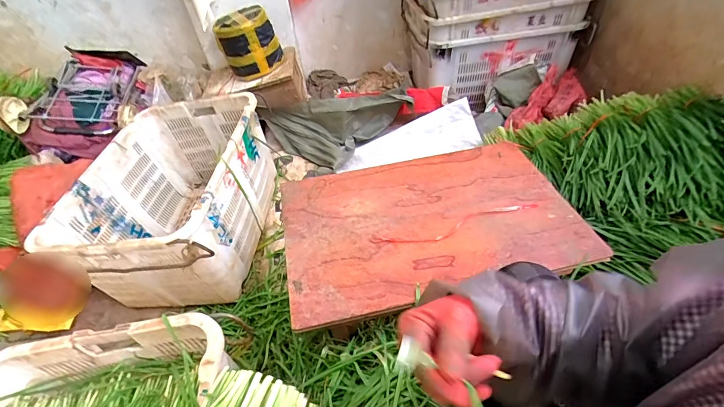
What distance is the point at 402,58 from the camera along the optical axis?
6.972 feet

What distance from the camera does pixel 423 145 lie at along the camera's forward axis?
1.465 meters

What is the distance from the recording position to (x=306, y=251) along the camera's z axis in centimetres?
72.4

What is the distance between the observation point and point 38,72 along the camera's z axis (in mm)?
1872

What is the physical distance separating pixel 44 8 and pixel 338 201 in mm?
1948

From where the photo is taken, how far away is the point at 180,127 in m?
1.460

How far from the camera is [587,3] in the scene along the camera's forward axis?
1335mm

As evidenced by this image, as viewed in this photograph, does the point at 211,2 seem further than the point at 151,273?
Yes

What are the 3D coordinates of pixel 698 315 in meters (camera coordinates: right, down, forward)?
(0.274, 0.091, 0.297)

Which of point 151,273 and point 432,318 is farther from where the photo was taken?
point 151,273

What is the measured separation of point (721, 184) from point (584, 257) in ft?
1.593

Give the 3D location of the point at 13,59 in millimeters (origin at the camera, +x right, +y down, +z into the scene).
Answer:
(-1753, -724, 1834)

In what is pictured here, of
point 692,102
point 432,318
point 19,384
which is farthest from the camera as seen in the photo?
point 692,102

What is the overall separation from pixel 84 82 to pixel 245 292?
1.332 meters

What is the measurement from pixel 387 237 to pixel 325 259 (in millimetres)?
130

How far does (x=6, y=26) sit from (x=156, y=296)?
1757 mm

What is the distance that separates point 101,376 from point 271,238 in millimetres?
604

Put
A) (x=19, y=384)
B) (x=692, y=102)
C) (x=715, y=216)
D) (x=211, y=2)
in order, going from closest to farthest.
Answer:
(x=19, y=384) < (x=715, y=216) < (x=692, y=102) < (x=211, y=2)

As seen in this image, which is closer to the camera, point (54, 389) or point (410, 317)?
point (410, 317)

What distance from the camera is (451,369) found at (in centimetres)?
28.1

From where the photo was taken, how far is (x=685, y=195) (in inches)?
34.20

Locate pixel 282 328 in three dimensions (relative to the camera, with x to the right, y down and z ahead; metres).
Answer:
(-0.198, 0.308, 0.901)

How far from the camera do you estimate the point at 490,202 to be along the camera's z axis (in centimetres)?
78.3
